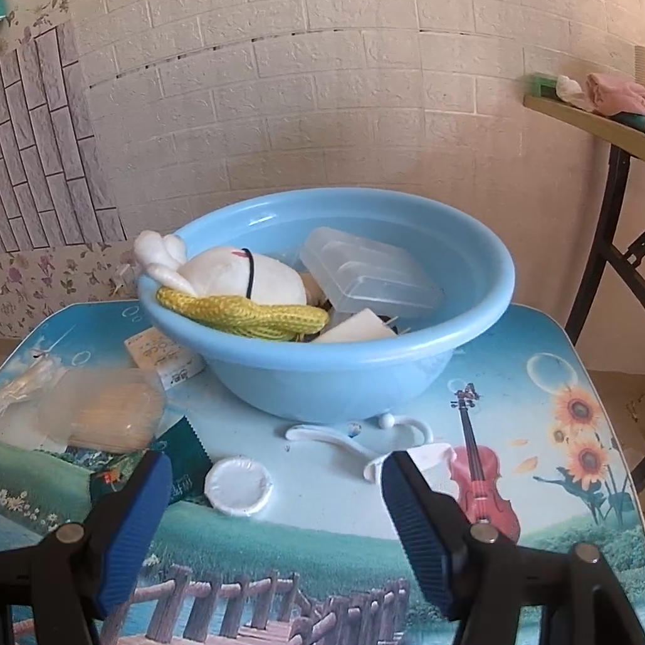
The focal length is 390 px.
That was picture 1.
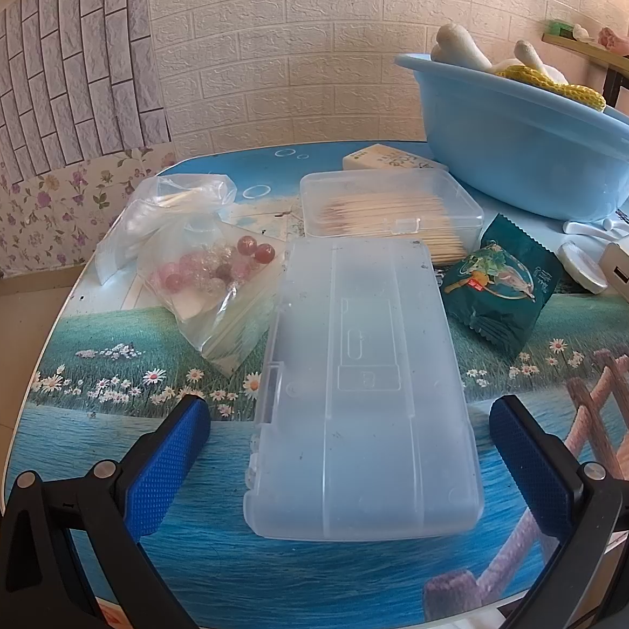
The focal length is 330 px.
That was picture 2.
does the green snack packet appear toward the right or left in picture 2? right
